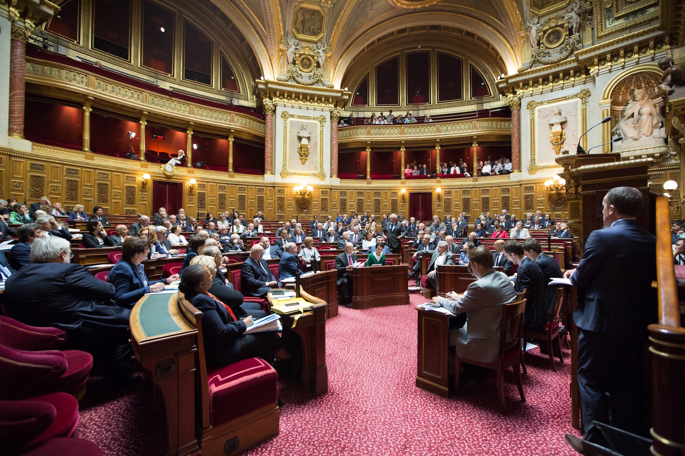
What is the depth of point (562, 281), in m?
2.197
